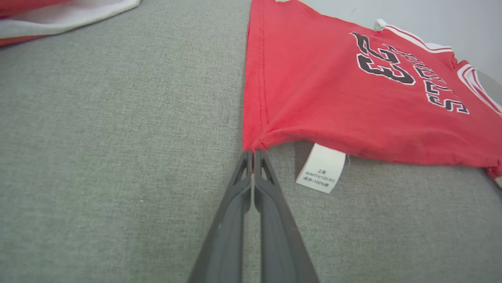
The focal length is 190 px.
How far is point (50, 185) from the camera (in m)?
0.099
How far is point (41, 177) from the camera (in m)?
0.099
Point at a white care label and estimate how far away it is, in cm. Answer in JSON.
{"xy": [322, 167], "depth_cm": 12.2}
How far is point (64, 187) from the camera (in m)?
0.100
